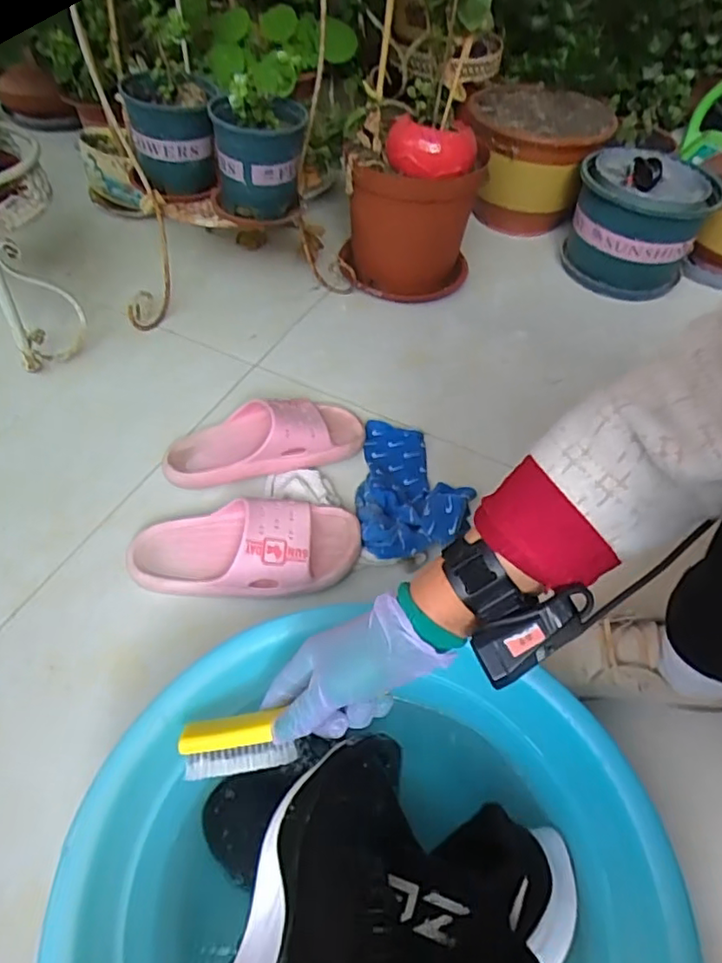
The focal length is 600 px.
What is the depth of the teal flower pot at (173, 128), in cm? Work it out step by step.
Edge pixels: (191, 76), (191, 196)
True size across the view ≈ 17.2 cm
Apparent size = 196 - 76 = 120 px
Depth = focal length × true size / apparent size = 600 × 17.2 / 120 = 86.0 cm
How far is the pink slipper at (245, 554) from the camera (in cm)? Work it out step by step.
Edge pixels: (130, 547), (361, 547)
True size across the view ≈ 25.7 cm
Apparent size = 361 - 130 = 231 px
Depth = focal length × true size / apparent size = 600 × 25.7 / 231 = 66.8 cm
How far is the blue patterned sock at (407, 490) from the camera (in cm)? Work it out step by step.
Edge pixels: (383, 421), (384, 562)
True size across the view ≈ 17.8 cm
Apparent size = √((384 - 383)² + (562 - 421)²) = 141 px
Depth = focal length × true size / apparent size = 600 × 17.8 / 141 = 75.7 cm
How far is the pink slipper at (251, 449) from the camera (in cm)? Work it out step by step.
Edge pixels: (164, 460), (363, 423)
True size across the view ≈ 26.5 cm
Apparent size = √((363 - 164)² + (460 - 423)²) = 202 px
Depth = focal length × true size / apparent size = 600 × 26.5 / 202 = 78.7 cm
